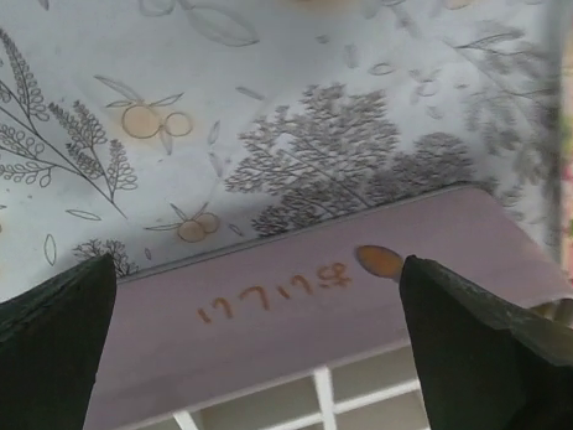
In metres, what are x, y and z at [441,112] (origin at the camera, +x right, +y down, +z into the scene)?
(0.053, -0.035, 0.183)

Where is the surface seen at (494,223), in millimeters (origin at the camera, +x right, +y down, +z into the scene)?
(75, 3, 194)

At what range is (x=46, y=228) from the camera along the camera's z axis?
16.8 centimetres

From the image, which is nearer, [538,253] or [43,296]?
[43,296]

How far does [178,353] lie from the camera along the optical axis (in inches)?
6.52

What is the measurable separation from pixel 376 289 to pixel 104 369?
0.295 feet

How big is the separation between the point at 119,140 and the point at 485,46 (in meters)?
0.118

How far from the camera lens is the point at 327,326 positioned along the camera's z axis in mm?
168

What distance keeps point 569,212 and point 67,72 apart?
0.691 ft

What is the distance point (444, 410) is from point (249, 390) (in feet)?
0.196

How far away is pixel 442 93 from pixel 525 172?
6.2cm

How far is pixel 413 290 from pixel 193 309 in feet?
0.245

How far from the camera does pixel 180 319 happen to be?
17.6 centimetres

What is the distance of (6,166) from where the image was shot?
0.493ft

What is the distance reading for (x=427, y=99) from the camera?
0.178 meters

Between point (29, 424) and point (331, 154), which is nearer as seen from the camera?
point (29, 424)

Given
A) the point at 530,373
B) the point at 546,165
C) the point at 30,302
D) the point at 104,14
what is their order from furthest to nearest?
the point at 546,165 > the point at 104,14 > the point at 30,302 > the point at 530,373

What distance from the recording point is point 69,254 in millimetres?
175

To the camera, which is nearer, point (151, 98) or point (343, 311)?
point (151, 98)

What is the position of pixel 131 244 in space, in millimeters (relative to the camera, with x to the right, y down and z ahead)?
(-54, 10, 183)

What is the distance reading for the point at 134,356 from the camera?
0.166m

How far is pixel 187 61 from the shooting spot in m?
0.145

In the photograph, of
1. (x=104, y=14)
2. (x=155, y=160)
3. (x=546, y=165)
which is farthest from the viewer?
(x=546, y=165)
